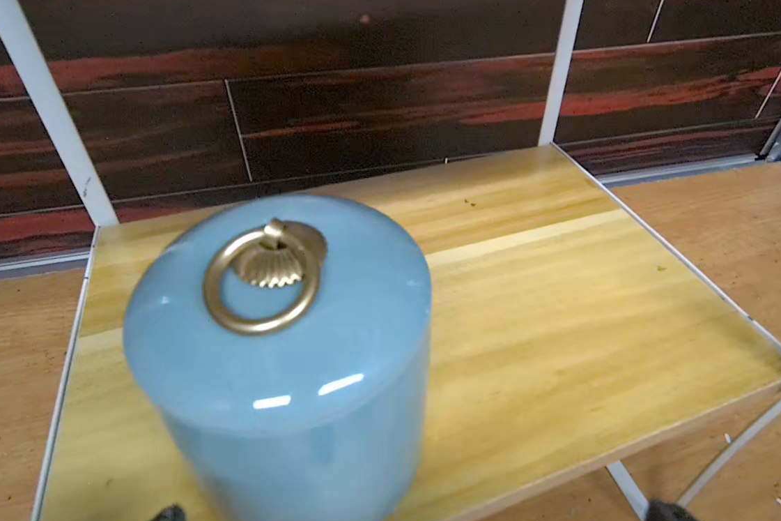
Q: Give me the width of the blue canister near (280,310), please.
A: approx. 6.5 cm
